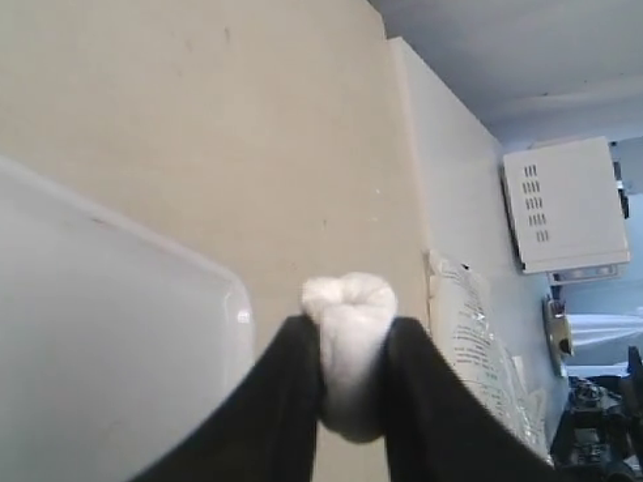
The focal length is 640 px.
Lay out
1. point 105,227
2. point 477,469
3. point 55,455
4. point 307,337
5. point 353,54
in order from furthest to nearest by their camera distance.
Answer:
point 353,54 > point 105,227 > point 55,455 > point 307,337 > point 477,469

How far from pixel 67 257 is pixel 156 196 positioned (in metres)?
0.08

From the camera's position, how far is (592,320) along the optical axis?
343.3cm

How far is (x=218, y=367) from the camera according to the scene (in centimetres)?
38.0

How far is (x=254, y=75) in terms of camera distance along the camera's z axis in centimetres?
48.9

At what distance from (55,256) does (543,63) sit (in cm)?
123.9

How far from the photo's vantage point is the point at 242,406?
0.284 feet

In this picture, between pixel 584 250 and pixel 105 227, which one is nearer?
pixel 105 227

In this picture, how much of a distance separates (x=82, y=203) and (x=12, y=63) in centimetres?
6.8

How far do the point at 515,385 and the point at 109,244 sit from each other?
659mm

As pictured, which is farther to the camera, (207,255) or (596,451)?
(596,451)

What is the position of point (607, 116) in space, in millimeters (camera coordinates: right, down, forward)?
(782, -340, 1722)

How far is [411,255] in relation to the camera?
78.0 cm

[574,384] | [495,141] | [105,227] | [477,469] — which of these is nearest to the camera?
[477,469]

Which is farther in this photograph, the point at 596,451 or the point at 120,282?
the point at 596,451

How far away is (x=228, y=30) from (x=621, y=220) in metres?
1.22

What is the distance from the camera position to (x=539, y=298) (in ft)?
5.97

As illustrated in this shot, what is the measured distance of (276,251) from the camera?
1.556 ft

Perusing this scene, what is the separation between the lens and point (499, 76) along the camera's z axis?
4.465 ft

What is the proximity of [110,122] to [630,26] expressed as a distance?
1152mm

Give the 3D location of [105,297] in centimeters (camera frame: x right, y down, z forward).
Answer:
(-10.1, 2.6, 31.0)

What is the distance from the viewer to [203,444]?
0.08m

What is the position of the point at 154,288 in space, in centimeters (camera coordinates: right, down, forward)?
(-8.6, 2.4, 34.2)
